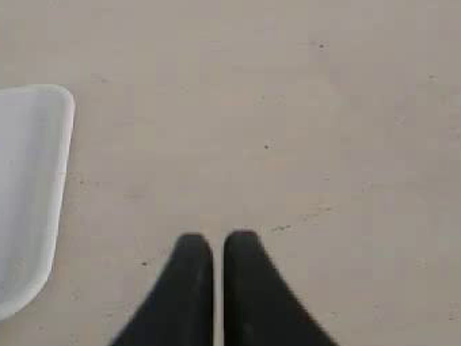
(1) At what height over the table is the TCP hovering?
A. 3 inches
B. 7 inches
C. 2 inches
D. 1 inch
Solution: B. 7 inches
